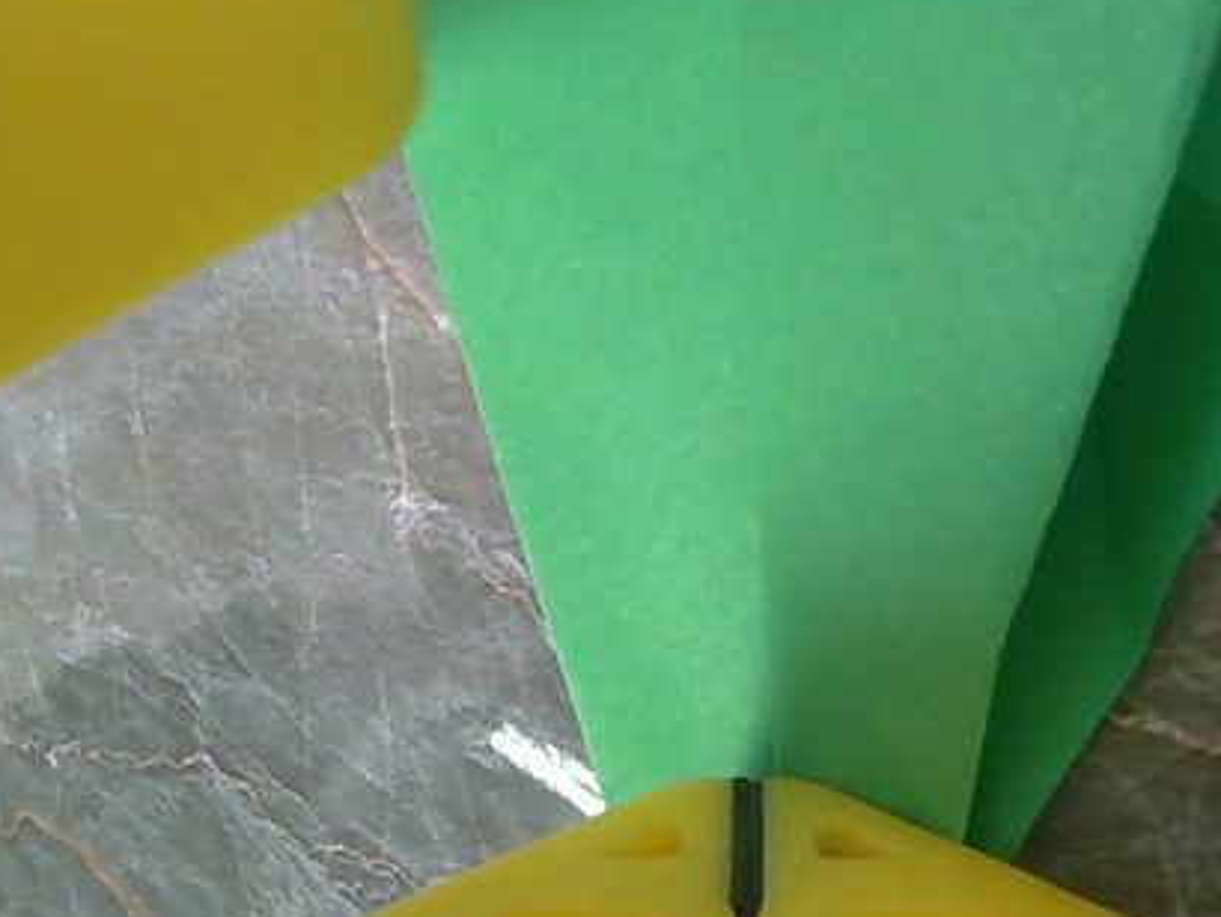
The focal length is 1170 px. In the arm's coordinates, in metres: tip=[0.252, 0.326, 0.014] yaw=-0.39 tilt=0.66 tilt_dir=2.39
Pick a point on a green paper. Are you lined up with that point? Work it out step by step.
Green paper: at (927, 144)
Spot straight below the gripper: (777, 828)
Gap right in the picture ≈ 0.012 m
Gap up in the picture ≈ 0.055 m
Picture right, in the arm's axes = (cos(yaw), sin(yaw)) = (cos(-0.39), sin(-0.39)) = (0.925, -0.380)
Picture up, in the arm's axes = (-sin(yaw), cos(yaw)) = (0.380, 0.925)
Move = gap right × picture right + gap up × picture up = 0.012 × (0.925, -0.380) + 0.055 × (0.380, 0.925) = (0.032, 0.046) m
New position = tip + move = (0.252, 0.326) + (0.032, 0.046) = (0.284, 0.372) m
Distance to move = √(0.032² + 0.046²) = 0.056 m
Lined up (within 0.02 m)? 0.056 ≥ 0.02, so no
